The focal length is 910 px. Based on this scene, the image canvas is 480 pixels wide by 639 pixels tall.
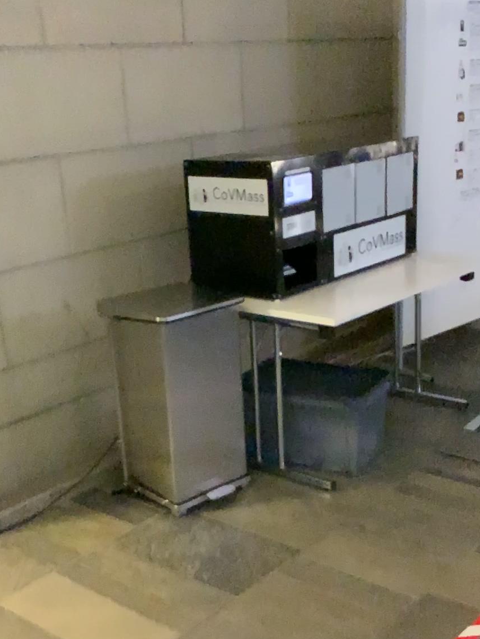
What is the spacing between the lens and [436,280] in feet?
12.4

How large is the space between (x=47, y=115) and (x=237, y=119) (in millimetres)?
1168

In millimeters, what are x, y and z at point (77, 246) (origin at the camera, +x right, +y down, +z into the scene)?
(-669, -300, 3755)

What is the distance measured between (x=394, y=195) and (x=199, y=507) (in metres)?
1.62

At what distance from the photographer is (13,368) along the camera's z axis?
3.58m

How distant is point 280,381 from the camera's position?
145 inches

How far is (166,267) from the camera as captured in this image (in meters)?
4.10

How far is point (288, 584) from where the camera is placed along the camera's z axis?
2.81 m

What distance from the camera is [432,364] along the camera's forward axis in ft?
15.8

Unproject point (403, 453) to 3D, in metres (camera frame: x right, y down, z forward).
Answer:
(0.68, 0.56, 3.76)

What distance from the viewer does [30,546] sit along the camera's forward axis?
3.14 meters

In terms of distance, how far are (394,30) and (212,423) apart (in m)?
2.17

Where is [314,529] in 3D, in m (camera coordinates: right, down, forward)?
(0.26, 0.74, 3.15)

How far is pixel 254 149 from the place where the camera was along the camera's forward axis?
179 inches

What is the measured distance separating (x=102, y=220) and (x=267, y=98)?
1.26m

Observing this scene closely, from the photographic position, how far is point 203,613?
8.77 feet
